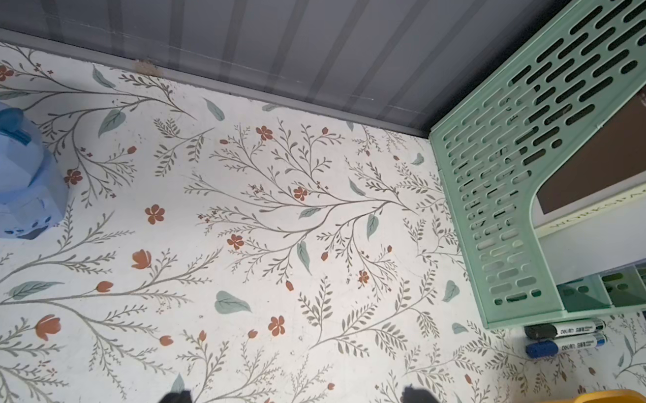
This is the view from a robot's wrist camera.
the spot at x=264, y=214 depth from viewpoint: 32.1 cm
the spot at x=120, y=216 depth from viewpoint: 25.8 cm
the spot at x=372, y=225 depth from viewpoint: 37.6 cm
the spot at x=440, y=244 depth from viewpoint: 41.1 cm
